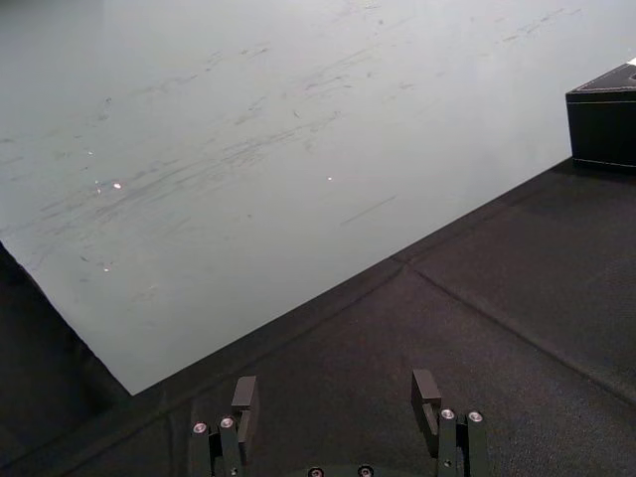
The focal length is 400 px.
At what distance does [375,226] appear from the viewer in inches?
29.49

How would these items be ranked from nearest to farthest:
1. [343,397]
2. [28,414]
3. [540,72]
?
[343,397] → [28,414] → [540,72]

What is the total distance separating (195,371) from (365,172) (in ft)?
1.409

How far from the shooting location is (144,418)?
50.2 centimetres

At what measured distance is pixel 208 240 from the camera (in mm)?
667

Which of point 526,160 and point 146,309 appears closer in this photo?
point 146,309

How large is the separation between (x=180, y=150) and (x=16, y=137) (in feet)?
0.768

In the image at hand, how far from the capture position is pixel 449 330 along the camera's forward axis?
1.340 feet

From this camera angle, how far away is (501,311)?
0.392 m

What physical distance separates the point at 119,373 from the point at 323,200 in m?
0.471

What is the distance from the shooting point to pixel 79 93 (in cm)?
57.6

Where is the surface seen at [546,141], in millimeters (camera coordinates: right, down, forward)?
(471, -204, 820)

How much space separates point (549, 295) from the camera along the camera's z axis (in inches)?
14.75

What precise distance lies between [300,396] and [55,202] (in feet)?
1.579

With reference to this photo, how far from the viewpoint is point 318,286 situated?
752 mm

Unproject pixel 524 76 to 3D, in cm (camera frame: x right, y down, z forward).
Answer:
(39.0, -31.3, 75.2)

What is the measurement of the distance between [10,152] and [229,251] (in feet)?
1.159

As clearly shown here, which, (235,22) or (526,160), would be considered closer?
(235,22)

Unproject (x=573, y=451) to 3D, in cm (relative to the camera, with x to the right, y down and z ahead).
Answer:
(15.0, 12.7, 23.3)

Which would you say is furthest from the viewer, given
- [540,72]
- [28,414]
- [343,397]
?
[540,72]

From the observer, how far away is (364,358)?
433mm

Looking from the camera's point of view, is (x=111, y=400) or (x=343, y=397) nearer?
(x=343, y=397)

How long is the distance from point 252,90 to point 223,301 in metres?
0.363
